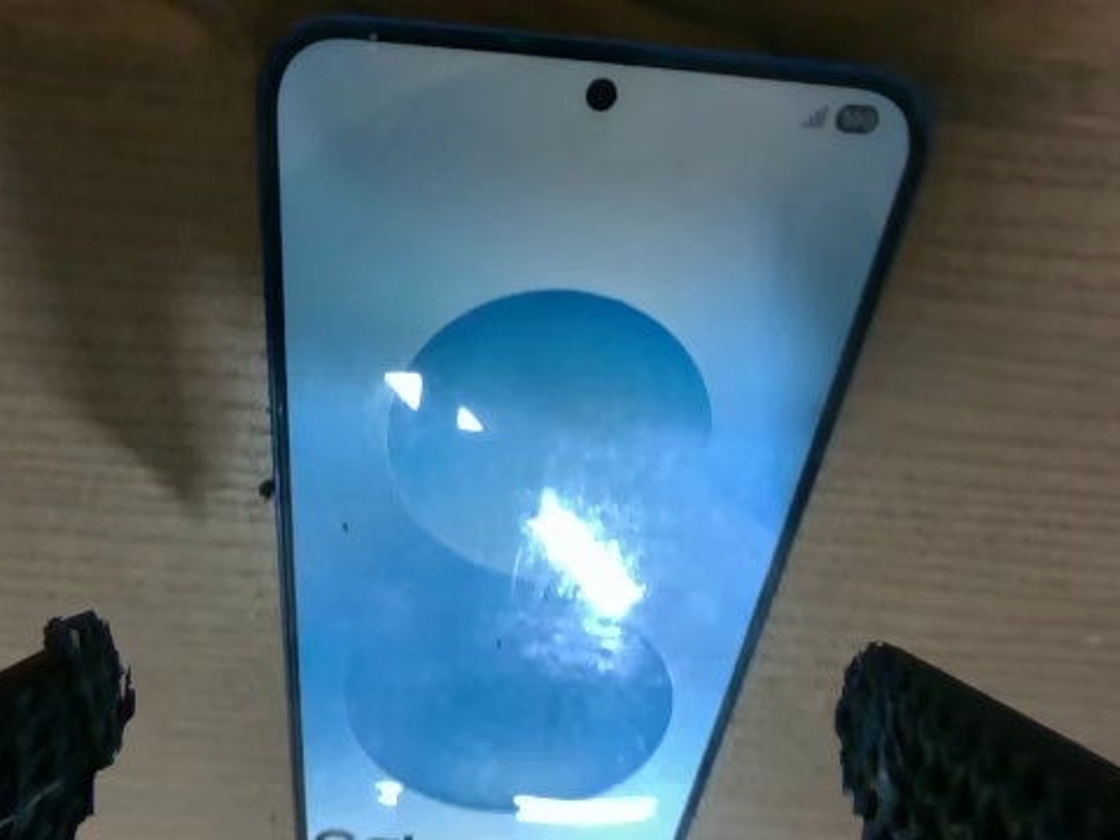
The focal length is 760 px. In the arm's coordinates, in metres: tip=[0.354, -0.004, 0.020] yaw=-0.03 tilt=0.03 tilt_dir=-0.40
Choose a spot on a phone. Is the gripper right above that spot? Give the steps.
Phone: pixel (579, 220)
Going straight down, the gripper lands at: (468, 567)
Error right in the picture ≈ 0.013 m
Error up in the picture ≈ 0.053 m
Picture right, in the arm's axes = (cos(yaw), sin(yaw)) = (cos(-0.03), sin(-0.03)) = (1.000, -0.030)
Picture up, in the arm's axes = (-sin(yaw), cos(yaw)) = (0.030, 1.000)
Move = error right × picture right + error up × picture up = 0.013 × (1.000, -0.030) + 0.053 × (0.030, 1.000) = (0.015, 0.053) m
Goal = tip + move = (0.354, -0.004) + (0.015, 0.053) = (0.369, 0.049) m
Length of the move = √(0.015² + 0.053²) = 0.055 m
Lined up (within 0.02 m)? 0.055 ≥ 0.02, so no
